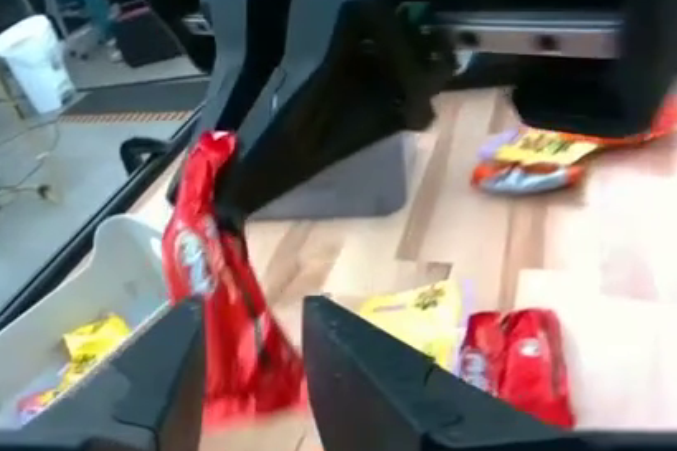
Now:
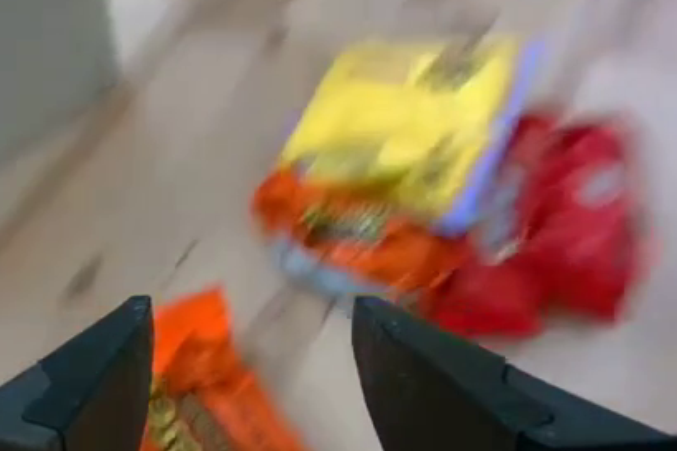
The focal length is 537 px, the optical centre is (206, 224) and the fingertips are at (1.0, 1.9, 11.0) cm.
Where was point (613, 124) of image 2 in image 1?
[533, 311]
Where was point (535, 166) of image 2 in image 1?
[488, 348]
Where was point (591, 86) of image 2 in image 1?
[522, 290]
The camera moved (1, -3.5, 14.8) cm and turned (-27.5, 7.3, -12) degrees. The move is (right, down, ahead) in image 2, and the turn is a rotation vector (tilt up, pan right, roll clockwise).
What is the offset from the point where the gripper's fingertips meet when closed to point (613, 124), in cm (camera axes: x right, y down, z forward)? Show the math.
In image 1: (533, 311)
Lens distortion: small
Without the rotation = (533, 311) rotated by (27.5, -7.3, 12) degrees = (451, 109)
Disparity in x = 451 − 613 = -162 px
Pixels from centre = 451 − 206 = 245 px
Depth = (focal length × move right − pixels from centre × move ahead) / disparity = (537 × 1 − 245 × 14.8) / (-162) = (537 − 3626) / (-162) = -3089 / (-162) = 19.1 cm
Right of the camera ≈ 14.7 cm
Down from the camera ≈ -3.6 cm
Offset = (right, down, depth) − fingertips = (14.7, -3.6, 19.1) − (1.0, 1.9, 11.0) = (13.7, -5.5, 8.1) cm
Would closing now pinch that exact spot? no
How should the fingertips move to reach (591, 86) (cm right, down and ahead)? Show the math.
In image 1: (522, 290)
Lens distortion: small
Without the rotation = (522, 290) rotated by (27.5, -7.3, 12) degrees = (450, 87)
Disparity in x = 450 − 591 = -141 px
Pixels from centre = 450 − 206 = 244 px
Depth = (focal length × move right − pixels from centre × move ahead) / disparity = (537 × 1 − 244 × 14.8) / (-141) = (537 − 3611.2) / (-141) = -3074.2 / (-141) = 21.8 cm
Right of the camera ≈ 15.9 cm
Down from the camera ≈ -5.7 cm
Offset = (right, down, depth) − fingertips = (15.9, -5.7, 21.8) − (1.0, 1.9, 11.0) = (14.9, -7.6, 10.8) cm
Would closing now pinch that exact spot? no
